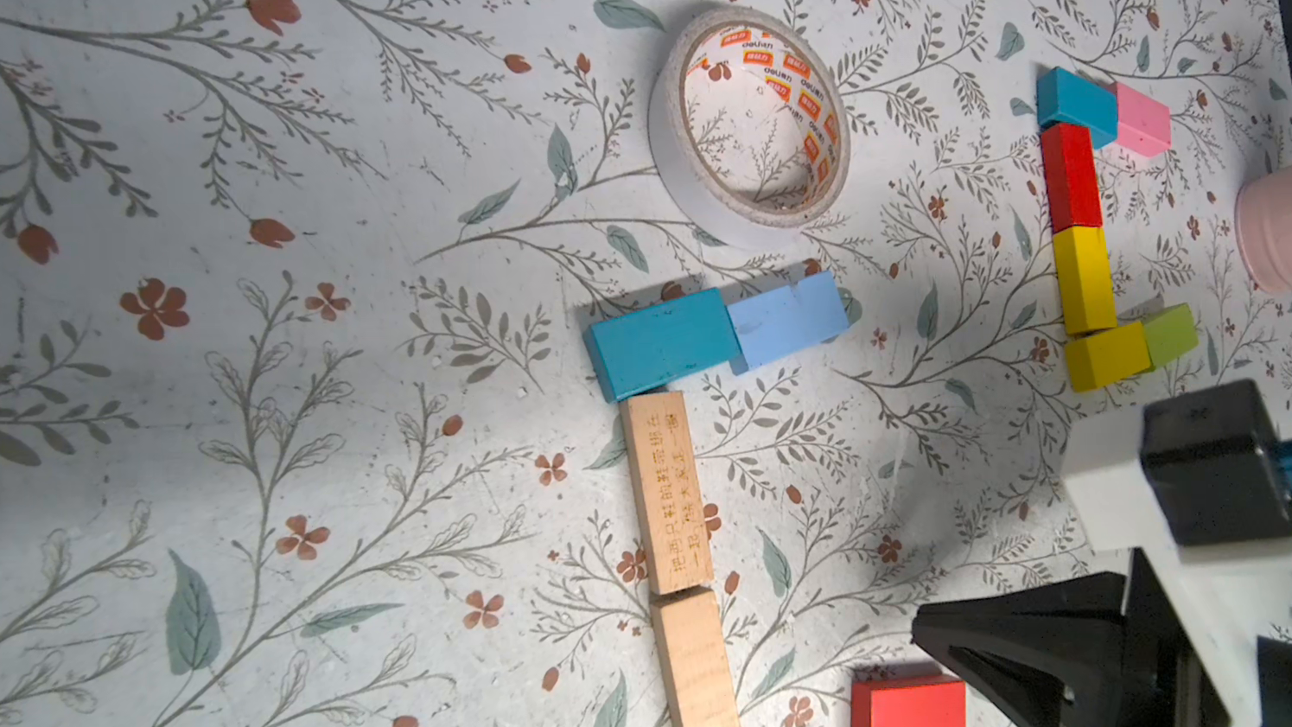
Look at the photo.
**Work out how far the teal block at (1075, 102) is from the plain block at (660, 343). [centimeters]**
32.1 cm

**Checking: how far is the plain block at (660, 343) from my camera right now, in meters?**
0.234 m

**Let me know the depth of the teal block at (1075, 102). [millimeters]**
361 mm

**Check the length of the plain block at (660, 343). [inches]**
2.4 in

